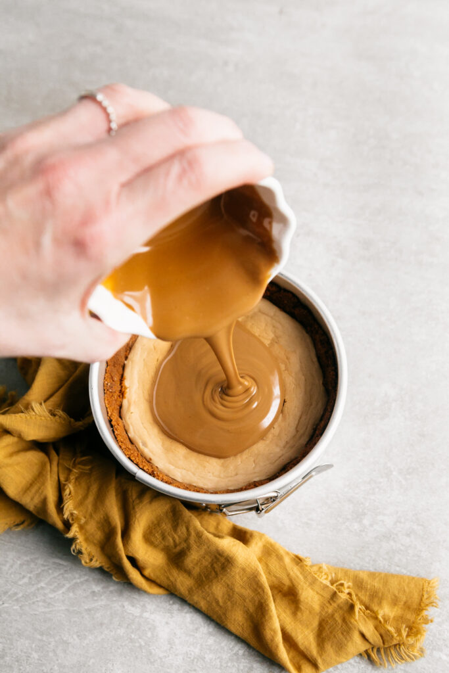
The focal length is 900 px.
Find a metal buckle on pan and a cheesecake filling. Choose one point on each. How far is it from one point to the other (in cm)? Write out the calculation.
Metal buckle on pan: at (263, 499), depth ~ 51.9 cm
Cheesecake filling: at (254, 455), depth ~ 54.9 cm
Gap across the image ~ 2.2 cm
Depth gap = 54.9 - 51.9 = 3.0 cm
Distance = sqrt(gap across the image**2 + depth gap**2) = sqrt(2.2**2 + 3.0**2) = 3.7 cm
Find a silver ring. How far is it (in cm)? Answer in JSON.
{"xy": [104, 106], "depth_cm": 40.8}
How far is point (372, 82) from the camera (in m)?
0.68
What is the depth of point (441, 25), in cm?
70.1
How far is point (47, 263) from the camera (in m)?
0.39
